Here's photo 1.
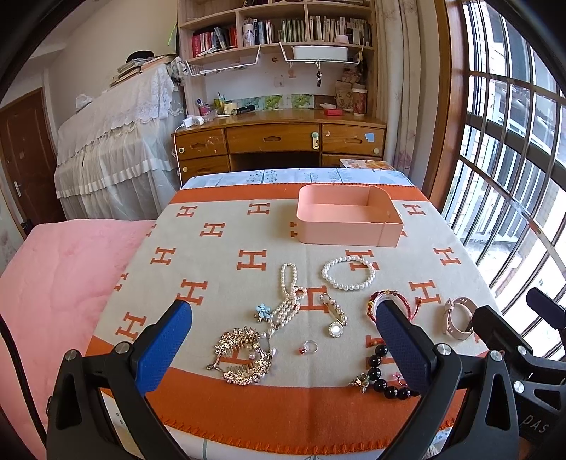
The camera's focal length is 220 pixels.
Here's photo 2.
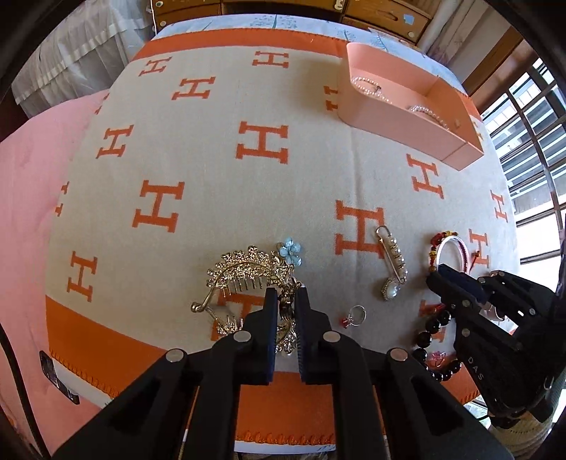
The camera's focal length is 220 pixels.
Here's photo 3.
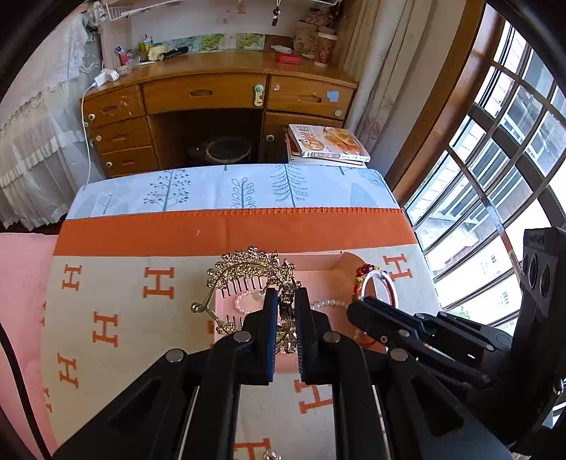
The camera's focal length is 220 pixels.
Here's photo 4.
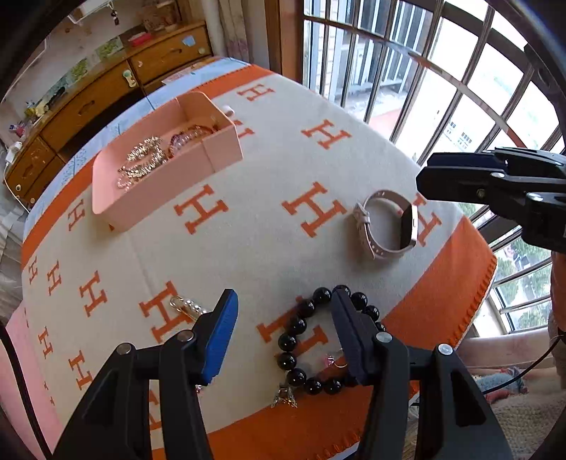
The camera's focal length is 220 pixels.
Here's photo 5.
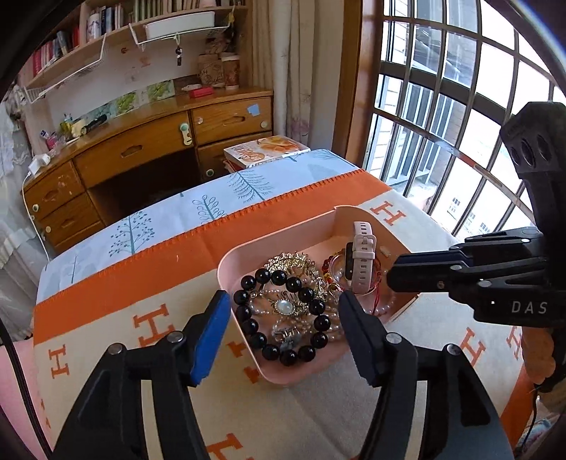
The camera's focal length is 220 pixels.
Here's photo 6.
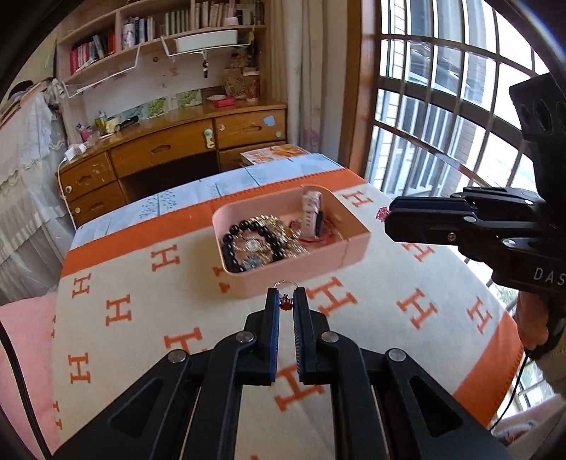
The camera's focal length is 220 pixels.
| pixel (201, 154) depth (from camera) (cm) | 96.1 |
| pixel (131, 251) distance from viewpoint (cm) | 29.6 |
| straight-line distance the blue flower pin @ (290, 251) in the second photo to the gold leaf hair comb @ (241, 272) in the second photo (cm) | 4.0 |
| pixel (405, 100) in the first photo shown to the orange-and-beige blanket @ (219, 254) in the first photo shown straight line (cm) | 106.6 |
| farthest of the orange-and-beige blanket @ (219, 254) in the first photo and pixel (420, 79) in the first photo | pixel (420, 79) in the first photo |
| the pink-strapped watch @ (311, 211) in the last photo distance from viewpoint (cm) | 26.4 |
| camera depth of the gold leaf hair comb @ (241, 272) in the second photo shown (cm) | 12.8 |
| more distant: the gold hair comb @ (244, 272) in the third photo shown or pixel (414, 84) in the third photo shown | pixel (414, 84) in the third photo shown |
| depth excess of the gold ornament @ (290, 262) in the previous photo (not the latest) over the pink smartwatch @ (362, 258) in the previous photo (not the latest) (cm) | 5.3 |
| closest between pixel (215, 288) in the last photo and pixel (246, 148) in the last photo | pixel (215, 288) in the last photo |
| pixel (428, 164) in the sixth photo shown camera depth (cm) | 57.9 |
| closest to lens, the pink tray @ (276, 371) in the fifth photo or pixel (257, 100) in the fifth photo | pink tray @ (276, 371) in the fifth photo |
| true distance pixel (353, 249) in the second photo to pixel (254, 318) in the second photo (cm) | 10.5 |
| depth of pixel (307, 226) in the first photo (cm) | 33.8 |
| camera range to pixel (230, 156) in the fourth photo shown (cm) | 21.9 |
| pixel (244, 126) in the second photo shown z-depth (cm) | 18.2 |
